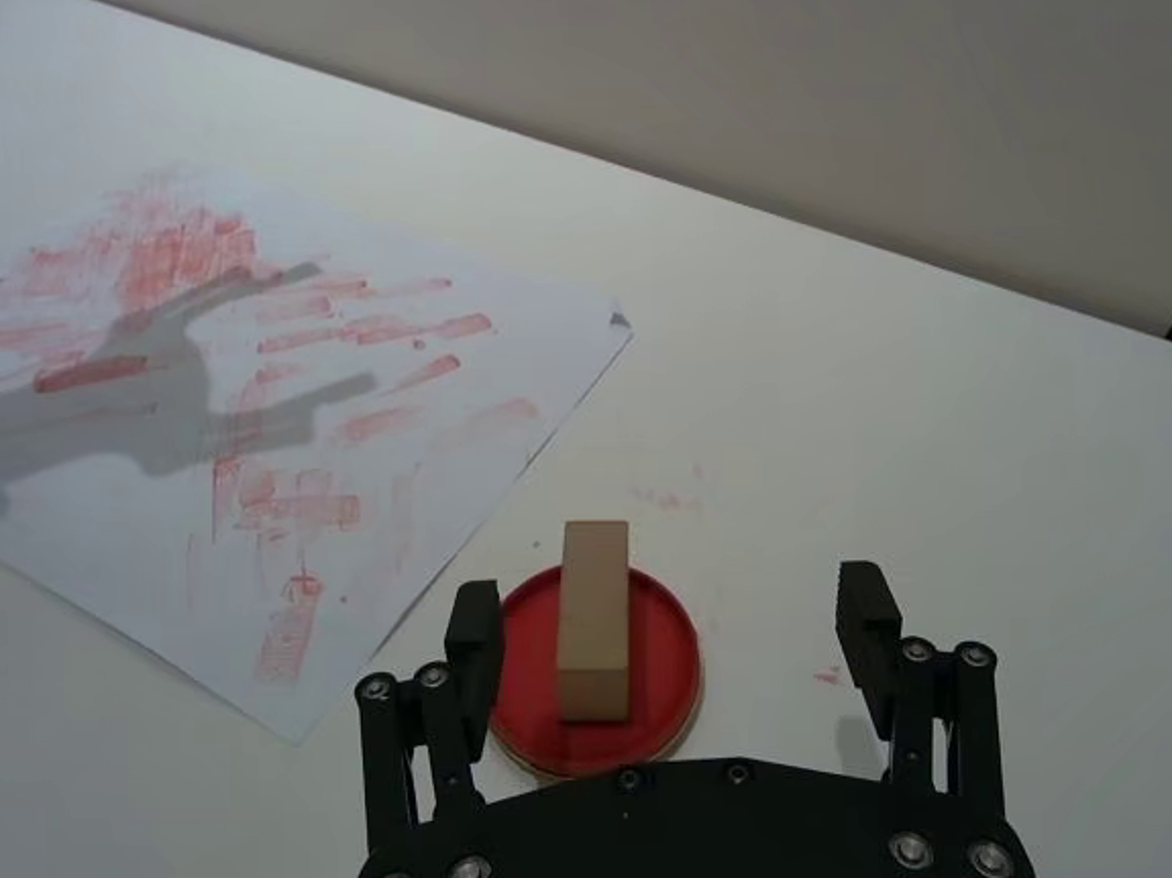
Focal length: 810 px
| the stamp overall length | 2 in |
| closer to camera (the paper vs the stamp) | The stamp |
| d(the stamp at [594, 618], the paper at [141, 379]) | 9 in |
